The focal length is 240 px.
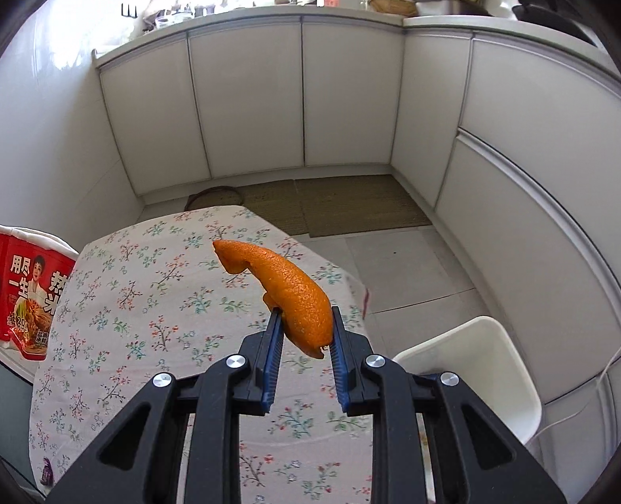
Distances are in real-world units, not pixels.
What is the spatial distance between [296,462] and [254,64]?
1.020 metres

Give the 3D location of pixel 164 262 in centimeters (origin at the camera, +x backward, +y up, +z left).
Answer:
(-37.4, -1.8, 25.7)

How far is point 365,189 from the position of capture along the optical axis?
1027mm

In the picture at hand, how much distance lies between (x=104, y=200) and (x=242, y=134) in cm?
61.0

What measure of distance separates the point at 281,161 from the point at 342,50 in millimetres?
532

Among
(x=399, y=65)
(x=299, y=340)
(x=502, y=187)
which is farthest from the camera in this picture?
(x=399, y=65)

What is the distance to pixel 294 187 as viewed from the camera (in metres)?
1.035

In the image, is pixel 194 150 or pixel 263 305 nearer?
pixel 263 305

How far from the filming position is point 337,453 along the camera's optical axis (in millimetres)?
193

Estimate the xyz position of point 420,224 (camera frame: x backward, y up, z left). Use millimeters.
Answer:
(-870, 106, -424)

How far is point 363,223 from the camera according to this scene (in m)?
0.872

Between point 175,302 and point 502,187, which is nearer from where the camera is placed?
point 175,302

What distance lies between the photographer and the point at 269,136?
0.880 meters

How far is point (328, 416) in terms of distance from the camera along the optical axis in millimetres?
225

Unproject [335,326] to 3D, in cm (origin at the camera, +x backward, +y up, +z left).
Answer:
(-10.0, -3.1, -1.1)

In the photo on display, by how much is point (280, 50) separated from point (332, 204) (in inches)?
25.17

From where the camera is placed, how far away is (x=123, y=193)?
0.805 metres

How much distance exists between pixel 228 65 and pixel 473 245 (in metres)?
0.997

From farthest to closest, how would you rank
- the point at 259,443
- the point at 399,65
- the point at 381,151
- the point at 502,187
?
1. the point at 381,151
2. the point at 399,65
3. the point at 502,187
4. the point at 259,443

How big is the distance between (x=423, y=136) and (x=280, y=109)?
0.539 metres

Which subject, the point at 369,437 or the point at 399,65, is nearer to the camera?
the point at 369,437

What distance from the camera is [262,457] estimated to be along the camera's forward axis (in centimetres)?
18.8

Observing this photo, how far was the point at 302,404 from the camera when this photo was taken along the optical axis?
0.235 meters
